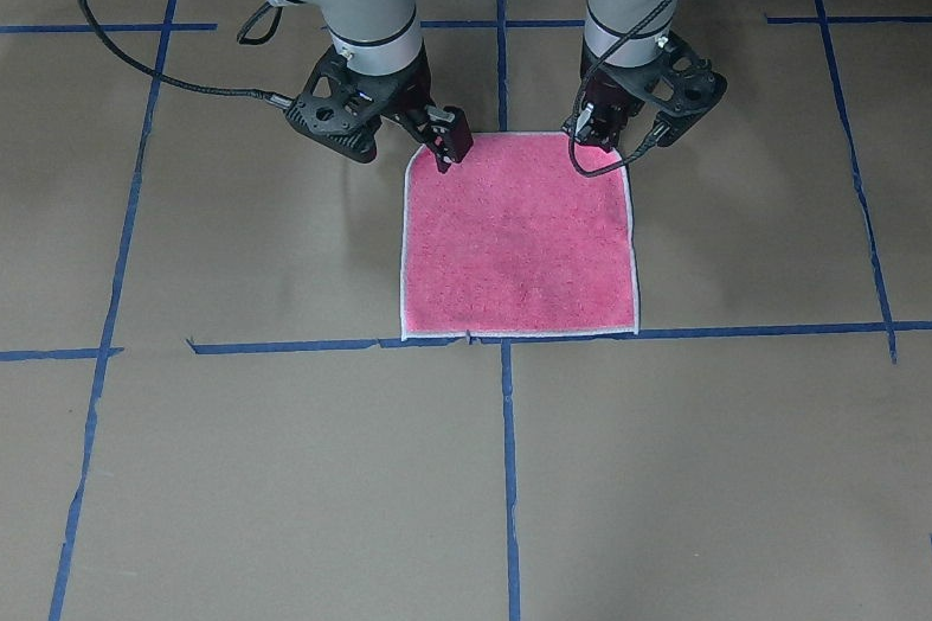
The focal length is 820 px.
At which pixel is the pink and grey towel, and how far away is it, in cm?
(502, 235), 88.4 cm
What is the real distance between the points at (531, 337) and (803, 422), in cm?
28.3
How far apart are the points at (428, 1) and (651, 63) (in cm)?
40.6
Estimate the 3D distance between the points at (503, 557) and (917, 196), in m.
0.59
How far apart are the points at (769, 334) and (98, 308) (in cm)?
68.1
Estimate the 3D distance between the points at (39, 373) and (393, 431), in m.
0.35
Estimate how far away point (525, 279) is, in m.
0.86
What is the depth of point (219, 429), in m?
0.78
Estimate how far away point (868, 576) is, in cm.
75.3
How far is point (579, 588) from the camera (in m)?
0.74
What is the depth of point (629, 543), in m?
0.76
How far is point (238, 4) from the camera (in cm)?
98.4
